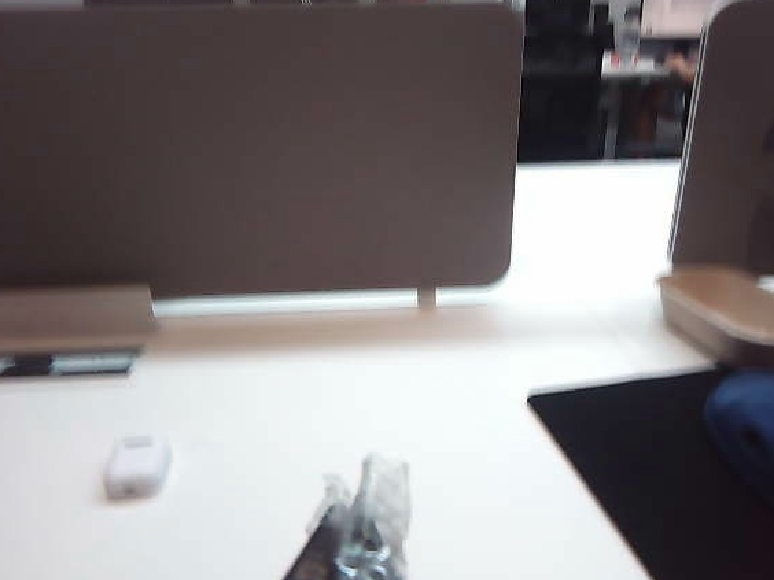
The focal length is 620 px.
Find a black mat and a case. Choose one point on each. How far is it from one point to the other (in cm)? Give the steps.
Black mat: at (647, 455), depth ≈ 51.2 cm
Case: at (137, 464), depth ≈ 48.4 cm
Difference in the image plane ≈ 40.3 cm
Depth difference = 51.2 - 48.4 = 2.8 cm
Distance = sqrt(difference in the image plane^2 + depth difference^2) = sqrt(40.3^2 + 2.8^2) = 40.4 cm
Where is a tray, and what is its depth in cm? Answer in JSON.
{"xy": [743, 313], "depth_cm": 72.3}
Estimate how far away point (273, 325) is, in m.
0.744
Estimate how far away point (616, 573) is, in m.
0.408
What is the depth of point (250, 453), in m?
0.526
